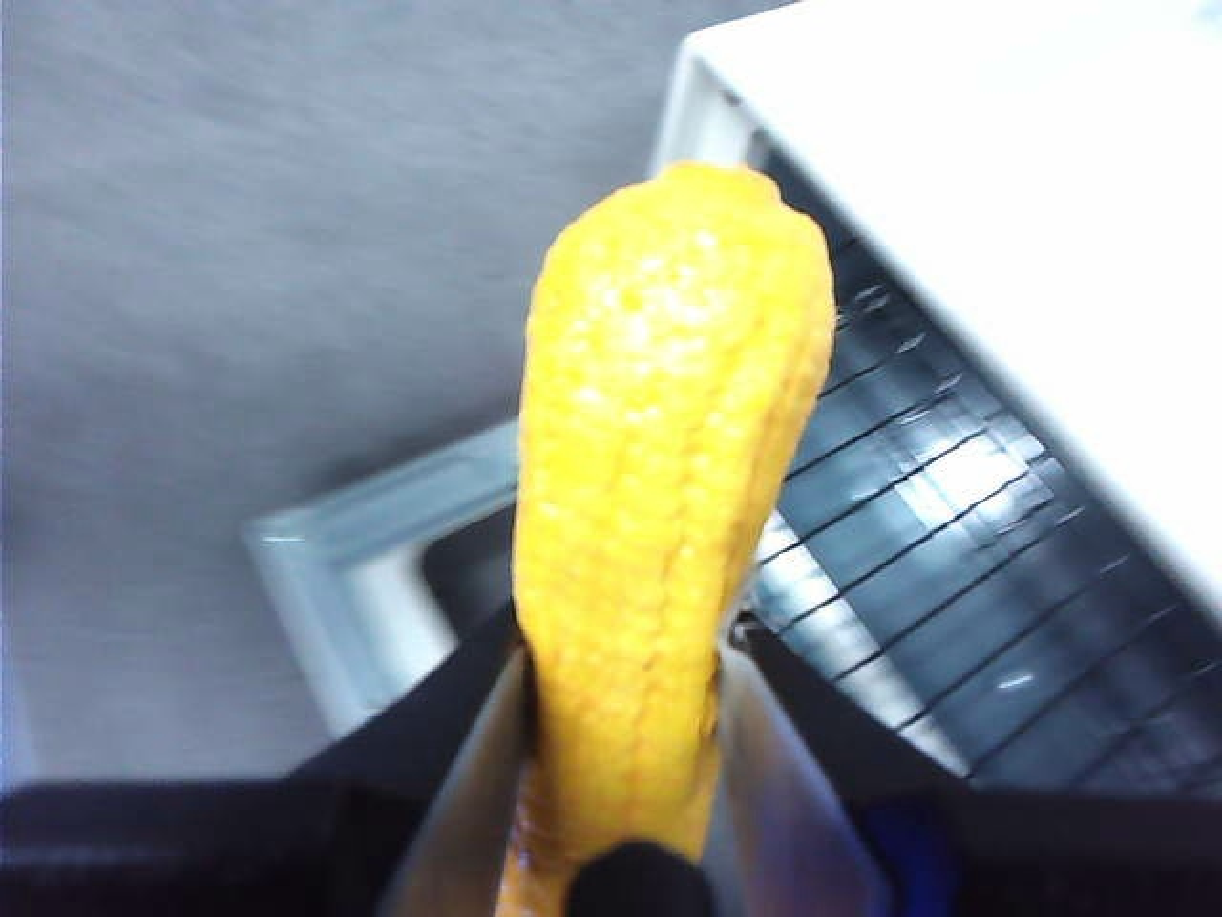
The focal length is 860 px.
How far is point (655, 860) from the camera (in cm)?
11.3
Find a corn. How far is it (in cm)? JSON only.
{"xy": [680, 323], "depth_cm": 9.4}
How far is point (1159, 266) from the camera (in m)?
0.221
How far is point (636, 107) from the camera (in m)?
0.545
